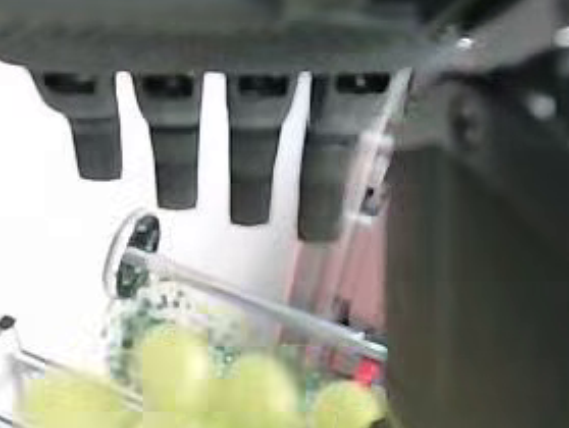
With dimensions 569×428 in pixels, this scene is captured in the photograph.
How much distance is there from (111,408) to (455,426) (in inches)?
3.40

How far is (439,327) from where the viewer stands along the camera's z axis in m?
0.083

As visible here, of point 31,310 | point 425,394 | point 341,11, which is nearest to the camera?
point 341,11

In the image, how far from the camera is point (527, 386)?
0.075 m

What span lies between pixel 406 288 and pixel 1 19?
60 millimetres

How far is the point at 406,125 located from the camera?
8.0 cm

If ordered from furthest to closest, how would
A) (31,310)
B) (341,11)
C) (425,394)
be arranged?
(31,310) → (425,394) → (341,11)

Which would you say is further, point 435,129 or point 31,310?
point 31,310

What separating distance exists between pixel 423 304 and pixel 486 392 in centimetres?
1.3

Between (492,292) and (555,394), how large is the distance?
0.013 meters

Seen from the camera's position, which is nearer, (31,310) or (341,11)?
(341,11)

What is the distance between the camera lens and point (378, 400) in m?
0.145

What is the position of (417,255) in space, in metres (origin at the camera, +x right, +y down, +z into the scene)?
(0.017, 0.006, 0.083)

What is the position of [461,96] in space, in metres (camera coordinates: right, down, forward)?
(0.018, -0.012, 0.067)

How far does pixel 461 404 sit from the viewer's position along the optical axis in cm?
8.4

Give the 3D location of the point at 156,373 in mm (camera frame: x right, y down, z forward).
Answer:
(-30, 38, 141)

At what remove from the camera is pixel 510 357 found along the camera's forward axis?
76 mm

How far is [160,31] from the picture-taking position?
0.064 meters

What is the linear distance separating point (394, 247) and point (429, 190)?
12 millimetres

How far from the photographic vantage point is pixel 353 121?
0.368 feet

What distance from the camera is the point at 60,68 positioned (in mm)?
76

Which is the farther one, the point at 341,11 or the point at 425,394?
the point at 425,394
